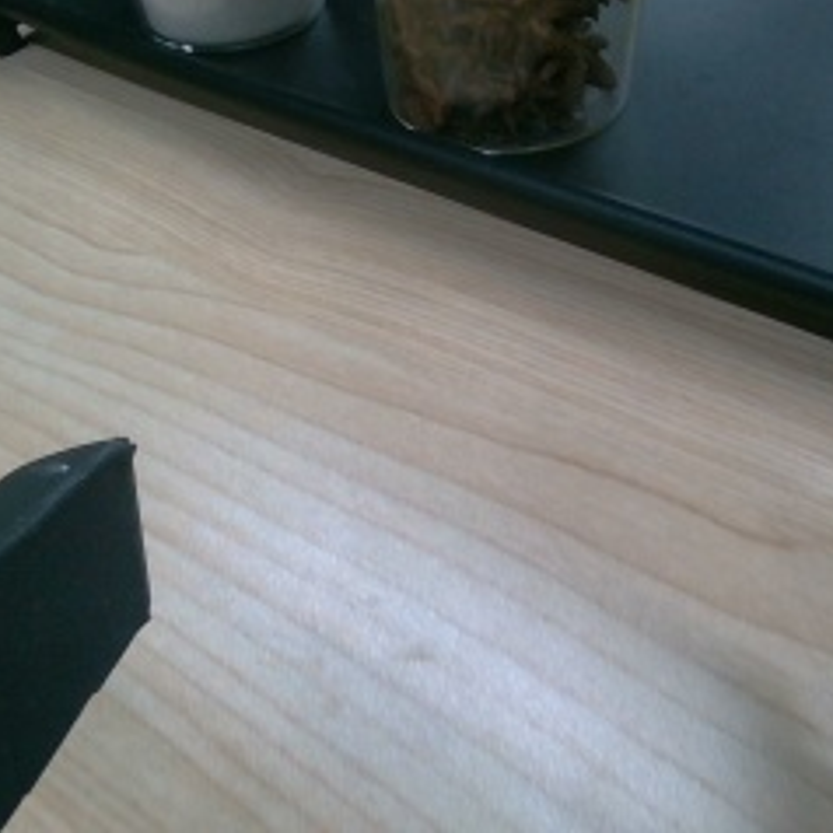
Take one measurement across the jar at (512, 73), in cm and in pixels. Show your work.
Physical size ~ 5.9 cm
Endpoints: (386, 73), (628, 73)
Apparent size = 628 - 386 = 242 px
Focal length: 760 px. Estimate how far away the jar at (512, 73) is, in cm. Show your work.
Distance = focal length * physical size / apparent size = 760 * 5.9 / 242 = 18.5 cm
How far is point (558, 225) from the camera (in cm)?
17.9
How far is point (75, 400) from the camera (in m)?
0.15
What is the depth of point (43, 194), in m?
0.20
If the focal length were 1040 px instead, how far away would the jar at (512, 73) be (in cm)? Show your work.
Distance = focal length * physical size / apparent size = 1040 * 5.9 / 242 = 25.4 cm
